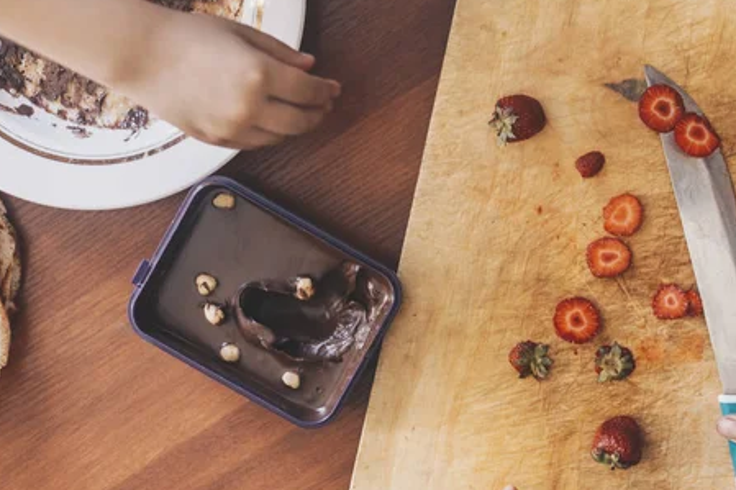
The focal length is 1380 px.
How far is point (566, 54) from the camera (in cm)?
79.1
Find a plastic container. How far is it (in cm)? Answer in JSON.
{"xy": [238, 266], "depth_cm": 79.3}
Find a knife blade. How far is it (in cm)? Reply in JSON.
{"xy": [718, 263], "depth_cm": 78.1}
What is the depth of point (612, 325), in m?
0.797
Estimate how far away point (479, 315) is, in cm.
80.0
